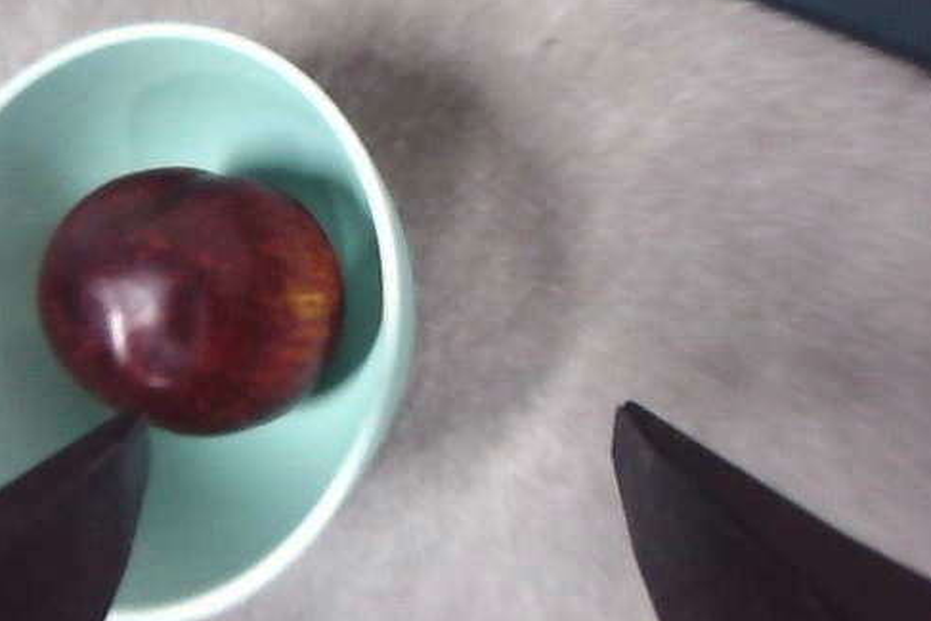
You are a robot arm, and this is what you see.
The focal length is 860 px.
Q1. Someone directly behind the camera, looking where it looks, wants to face the dark maroon plum. Should they turn right or left?
A1. Left.

Q2. If a hand at the photo's centre retreats from the dark maroon plum, does it go right or left?
A2. Right.

